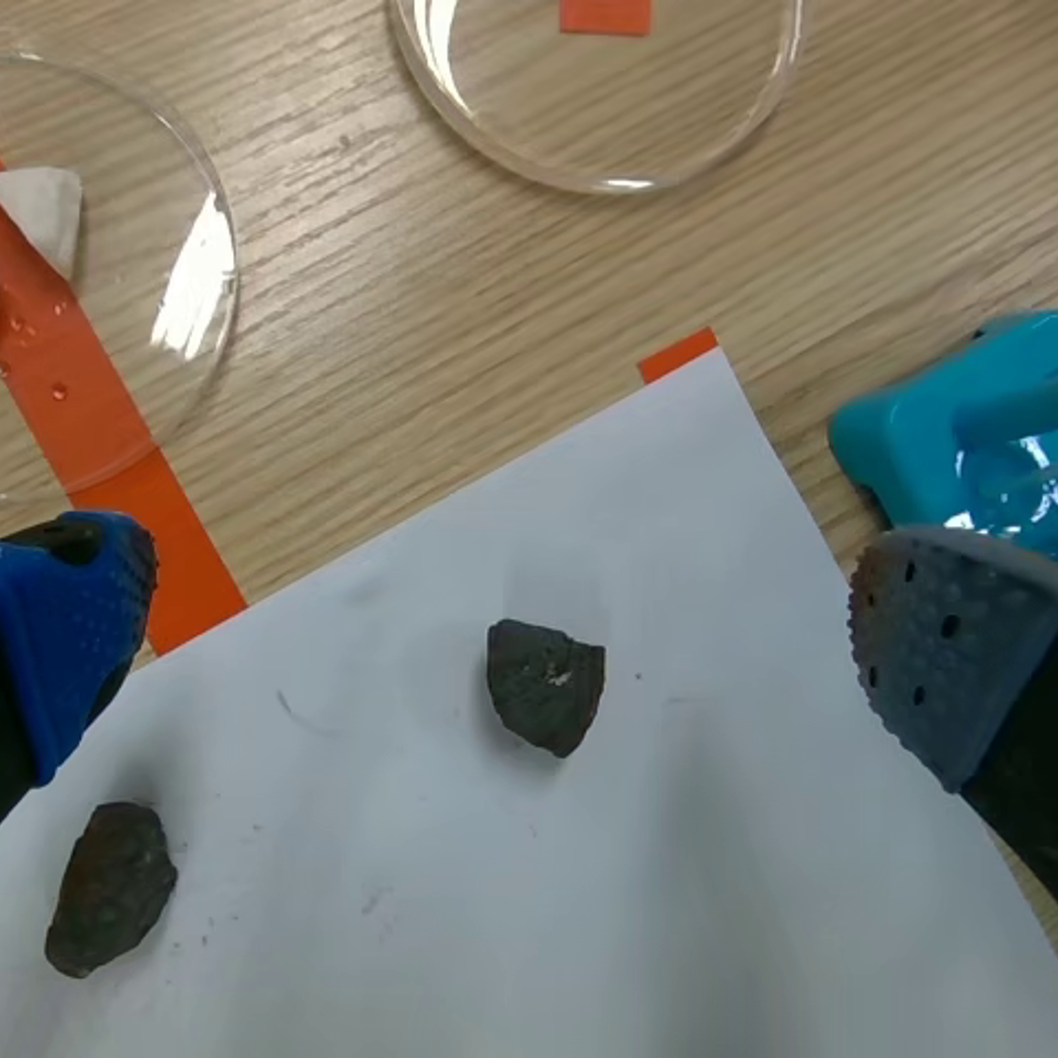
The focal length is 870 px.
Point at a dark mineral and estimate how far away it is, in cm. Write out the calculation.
Position in the image: (545, 684)
Opposite edges: (486, 670), (597, 707)
Size in pixels = sqrt((597 - 486)**2 + (707 - 670)**2) = 117 px
Real size ~ 2.3 cm
Distance = focal length * real size / size in pixels = 870 * 2.3 / 117 = 17.1 cm
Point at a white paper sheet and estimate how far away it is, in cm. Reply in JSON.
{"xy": [574, 926], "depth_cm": 17.5}
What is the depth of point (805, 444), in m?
0.190
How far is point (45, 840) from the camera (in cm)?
16.3
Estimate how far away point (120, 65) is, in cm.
17.6
